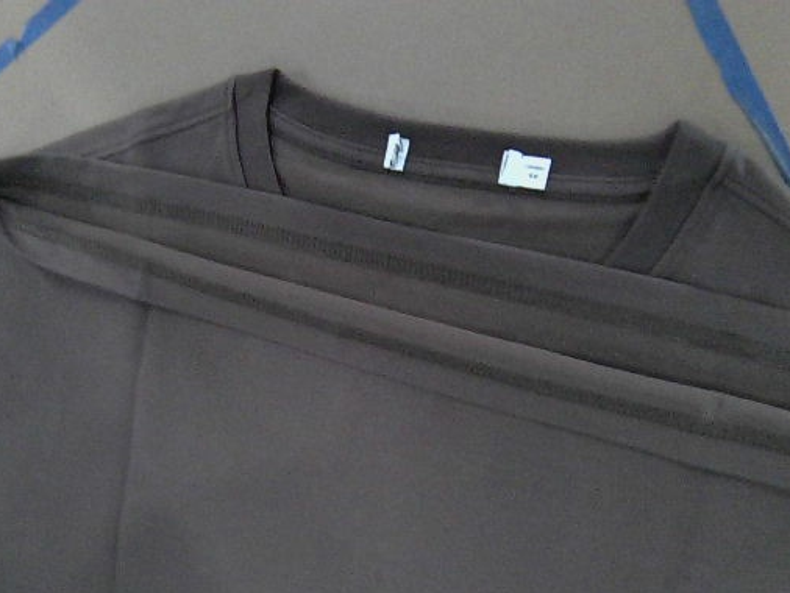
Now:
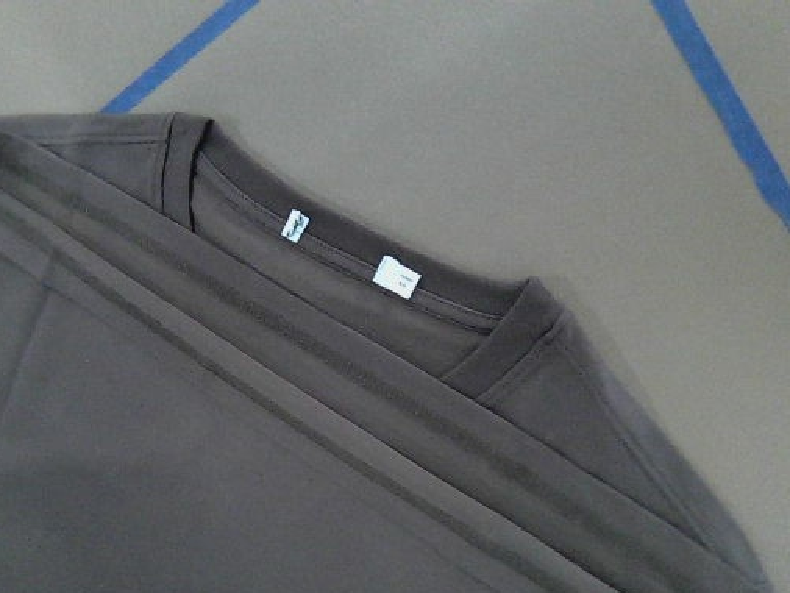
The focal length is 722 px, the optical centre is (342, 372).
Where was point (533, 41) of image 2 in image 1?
out of view
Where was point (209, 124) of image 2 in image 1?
moved
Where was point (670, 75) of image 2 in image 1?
out of view
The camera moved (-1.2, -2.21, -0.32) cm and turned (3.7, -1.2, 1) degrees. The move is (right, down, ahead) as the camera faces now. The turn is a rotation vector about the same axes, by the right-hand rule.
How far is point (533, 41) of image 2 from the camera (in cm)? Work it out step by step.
Same point in image 1: out of view, so can't triangulate
Depth by eye: about 29.3 cm
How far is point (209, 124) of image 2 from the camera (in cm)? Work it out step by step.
Same point in image 1: it moved, so can't triangulate
Depth by eye: about 34.0 cm
